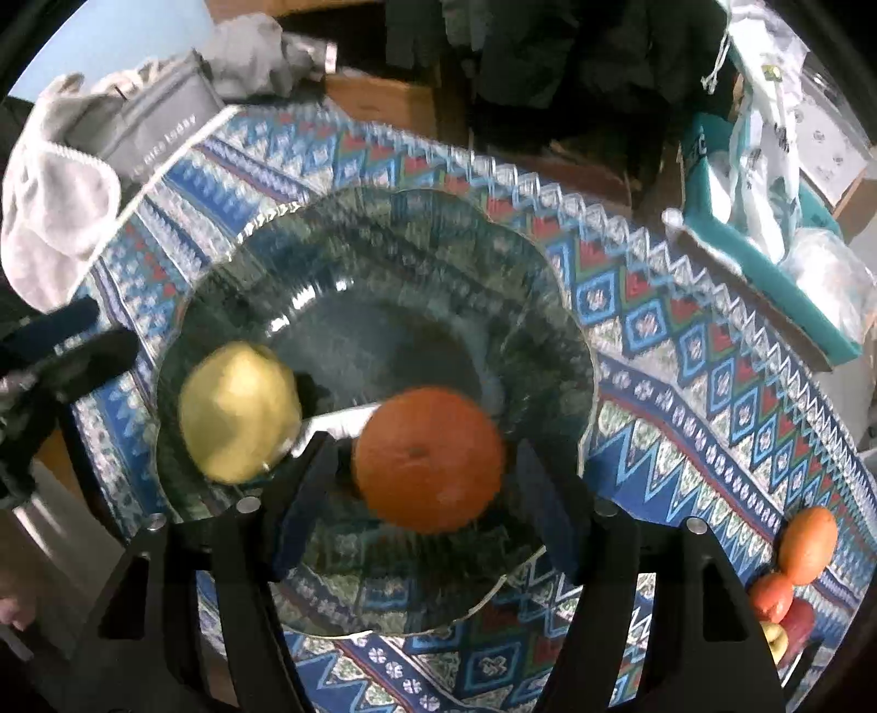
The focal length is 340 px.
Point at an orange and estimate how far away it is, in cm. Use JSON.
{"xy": [427, 454], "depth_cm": 12.9}
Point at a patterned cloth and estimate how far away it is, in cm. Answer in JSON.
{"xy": [713, 402], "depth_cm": 14.8}
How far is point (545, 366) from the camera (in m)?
0.15
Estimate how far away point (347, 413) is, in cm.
19.1
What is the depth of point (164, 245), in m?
0.26
